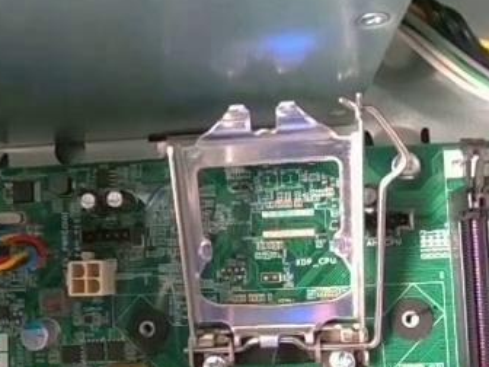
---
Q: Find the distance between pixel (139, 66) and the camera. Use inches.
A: 4.8 inches
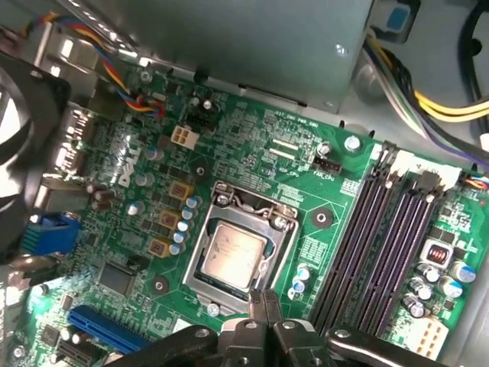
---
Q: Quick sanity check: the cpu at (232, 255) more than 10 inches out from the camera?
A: no
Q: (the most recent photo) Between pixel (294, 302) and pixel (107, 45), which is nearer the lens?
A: pixel (294, 302)
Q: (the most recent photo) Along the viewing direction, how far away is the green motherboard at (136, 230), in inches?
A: 7.6 inches
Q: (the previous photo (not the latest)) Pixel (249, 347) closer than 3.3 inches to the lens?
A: no
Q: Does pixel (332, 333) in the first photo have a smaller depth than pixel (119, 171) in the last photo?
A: yes
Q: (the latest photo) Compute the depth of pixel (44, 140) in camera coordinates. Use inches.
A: 5.6 inches
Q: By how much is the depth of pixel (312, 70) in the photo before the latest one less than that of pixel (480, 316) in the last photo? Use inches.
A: 1.2 inches
